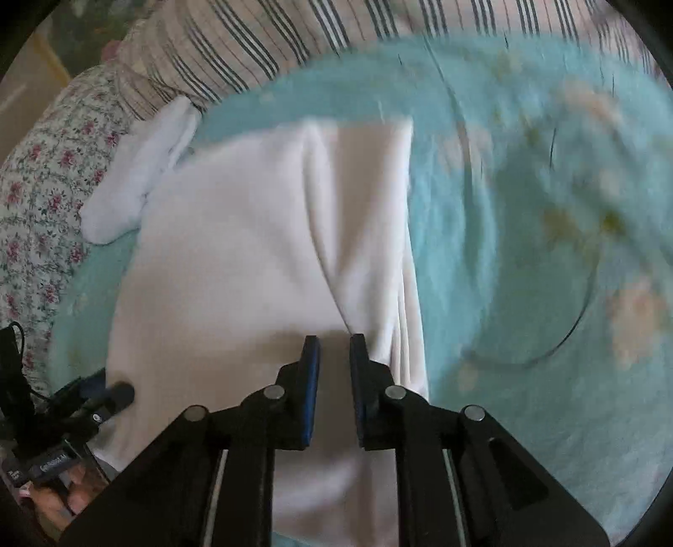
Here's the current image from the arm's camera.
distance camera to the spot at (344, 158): 16.1 centimeters
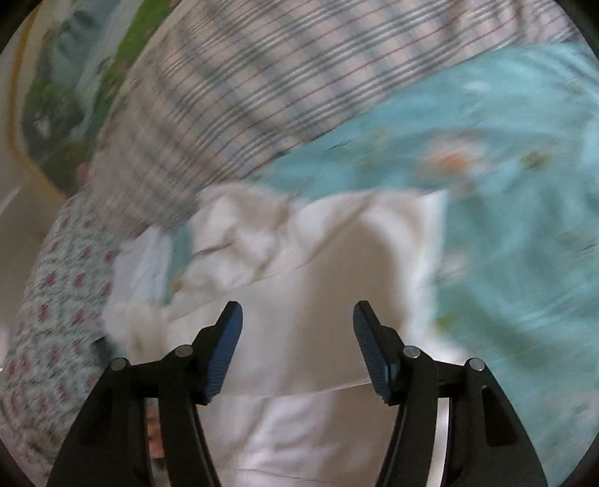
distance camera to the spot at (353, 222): 28.2 centimeters
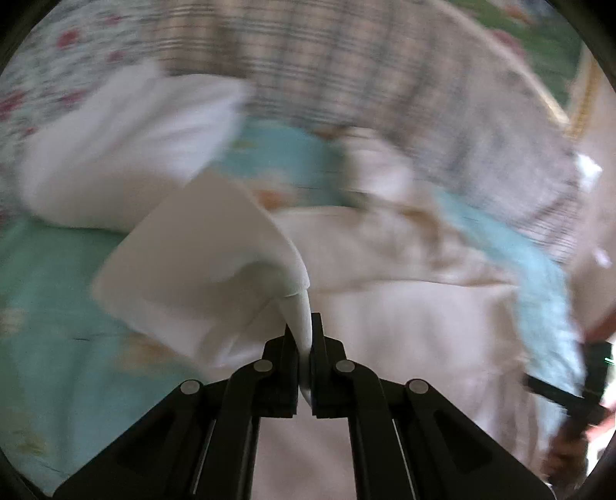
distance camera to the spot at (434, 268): 34.8 centimeters
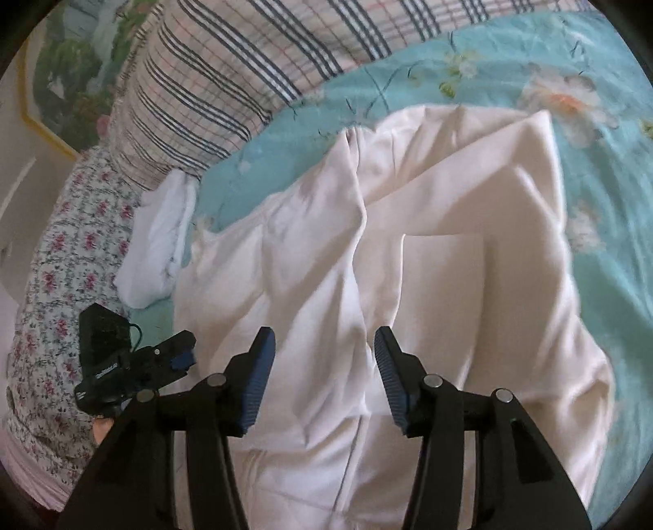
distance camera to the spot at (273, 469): 13.8 centimeters
